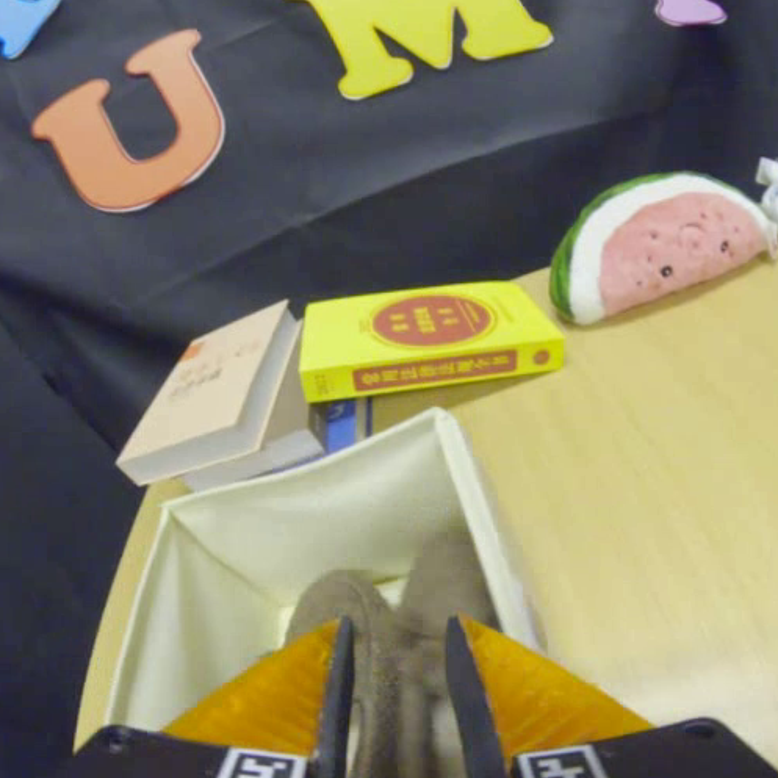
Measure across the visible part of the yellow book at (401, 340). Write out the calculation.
True size ≈ 26.5 cm
Edges: (301, 353), (551, 321)
Size in the image = √((551 - 301)² + (353 - 321)²) = 252 px
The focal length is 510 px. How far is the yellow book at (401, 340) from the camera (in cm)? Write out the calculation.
Depth = focal length · true size / size in the image = 510 · 26.5 / 252 = 53.6 cm
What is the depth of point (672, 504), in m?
0.331
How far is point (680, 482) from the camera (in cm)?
34.4
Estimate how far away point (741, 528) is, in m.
0.288
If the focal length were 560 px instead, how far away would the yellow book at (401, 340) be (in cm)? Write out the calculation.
Depth = focal length · true size / size in the image = 560 · 26.5 / 252 = 58.9 cm
